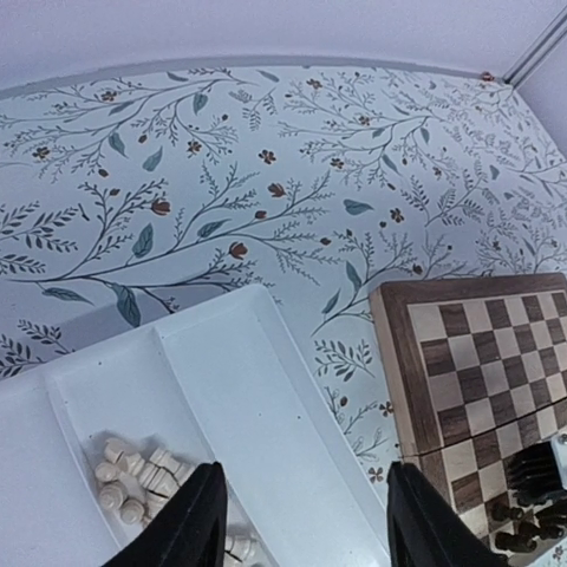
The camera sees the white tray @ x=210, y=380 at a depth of 26.8 cm.
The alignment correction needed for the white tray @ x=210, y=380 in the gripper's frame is 6.7 cm left and 9.2 cm down.
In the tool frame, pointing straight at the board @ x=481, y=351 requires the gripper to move down.
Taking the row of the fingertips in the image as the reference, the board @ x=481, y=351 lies above it.
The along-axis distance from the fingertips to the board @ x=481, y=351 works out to 21.4 cm.
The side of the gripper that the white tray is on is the left.
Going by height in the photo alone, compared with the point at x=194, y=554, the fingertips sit higher.
